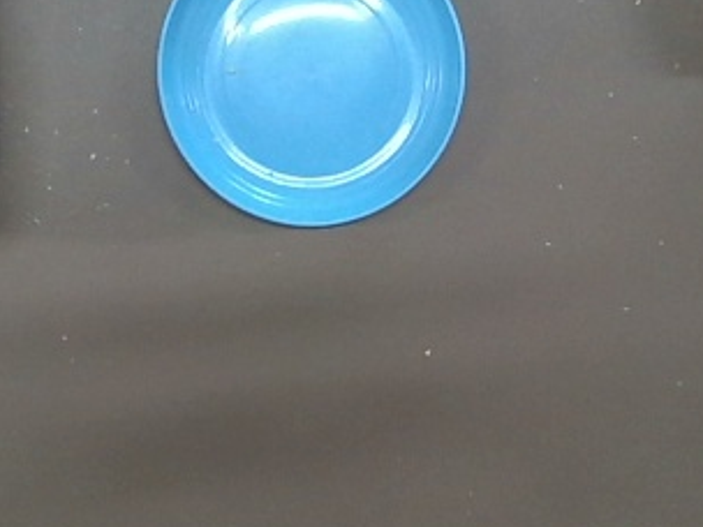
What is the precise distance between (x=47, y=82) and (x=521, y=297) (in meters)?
0.359

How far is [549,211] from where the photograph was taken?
0.640m

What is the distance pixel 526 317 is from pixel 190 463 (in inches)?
10.41

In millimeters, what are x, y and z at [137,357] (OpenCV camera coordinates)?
(-151, 66, 624)

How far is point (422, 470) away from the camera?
0.667m

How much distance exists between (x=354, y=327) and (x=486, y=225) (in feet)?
0.384

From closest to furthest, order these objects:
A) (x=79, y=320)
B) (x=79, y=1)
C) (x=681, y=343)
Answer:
(x=79, y=1), (x=79, y=320), (x=681, y=343)

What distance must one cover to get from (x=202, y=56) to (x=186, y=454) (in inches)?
11.06

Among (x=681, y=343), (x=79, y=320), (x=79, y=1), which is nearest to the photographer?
(x=79, y=1)

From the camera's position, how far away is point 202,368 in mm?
632

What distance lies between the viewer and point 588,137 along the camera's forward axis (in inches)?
24.96

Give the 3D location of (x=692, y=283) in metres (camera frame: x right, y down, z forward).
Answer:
(0.247, 0.015, 0.664)

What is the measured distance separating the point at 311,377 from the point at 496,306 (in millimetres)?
142

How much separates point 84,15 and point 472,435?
402mm

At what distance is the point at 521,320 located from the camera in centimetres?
65.4

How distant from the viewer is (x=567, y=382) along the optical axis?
667 millimetres

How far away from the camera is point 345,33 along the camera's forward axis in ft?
1.943

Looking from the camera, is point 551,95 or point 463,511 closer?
point 551,95

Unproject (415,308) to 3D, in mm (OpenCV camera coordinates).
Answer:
(44, 32, 642)

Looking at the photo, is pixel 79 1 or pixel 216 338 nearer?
pixel 79 1

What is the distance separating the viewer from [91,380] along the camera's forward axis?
2.045 feet

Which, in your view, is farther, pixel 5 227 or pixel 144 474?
pixel 144 474

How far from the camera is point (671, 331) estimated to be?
0.669m
